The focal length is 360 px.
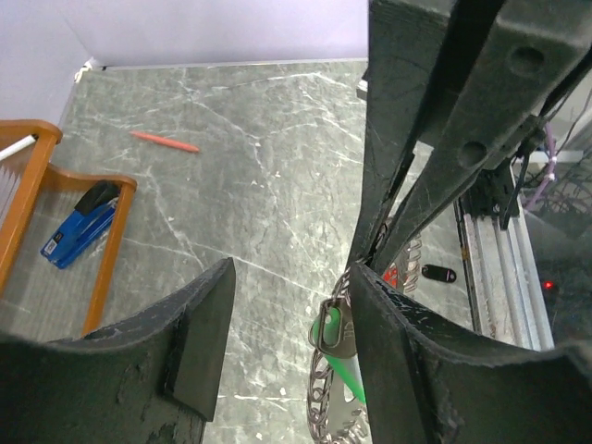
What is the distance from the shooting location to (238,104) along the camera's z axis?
0.681 meters

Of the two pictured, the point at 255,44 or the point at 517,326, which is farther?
the point at 255,44

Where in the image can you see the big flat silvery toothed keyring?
[348, 431]

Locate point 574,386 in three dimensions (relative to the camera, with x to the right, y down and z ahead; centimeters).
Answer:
(2.7, 1.6, 3.5)

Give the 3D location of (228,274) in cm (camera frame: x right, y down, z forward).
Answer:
(-2.6, 1.9, 14.0)

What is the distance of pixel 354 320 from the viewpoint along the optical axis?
0.138 m

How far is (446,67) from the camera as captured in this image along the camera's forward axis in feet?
0.381

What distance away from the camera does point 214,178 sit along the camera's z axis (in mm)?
616

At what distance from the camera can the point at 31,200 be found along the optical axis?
1.448ft

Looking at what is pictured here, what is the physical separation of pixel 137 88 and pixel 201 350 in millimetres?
749

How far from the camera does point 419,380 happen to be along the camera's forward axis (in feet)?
0.223

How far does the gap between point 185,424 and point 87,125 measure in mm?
747

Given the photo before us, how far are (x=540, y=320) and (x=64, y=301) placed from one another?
0.685m

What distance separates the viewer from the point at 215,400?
119mm

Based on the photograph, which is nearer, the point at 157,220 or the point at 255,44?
the point at 157,220

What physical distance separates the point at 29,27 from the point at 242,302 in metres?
0.610

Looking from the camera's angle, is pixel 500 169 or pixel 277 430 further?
pixel 500 169

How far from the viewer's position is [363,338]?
0.399 ft
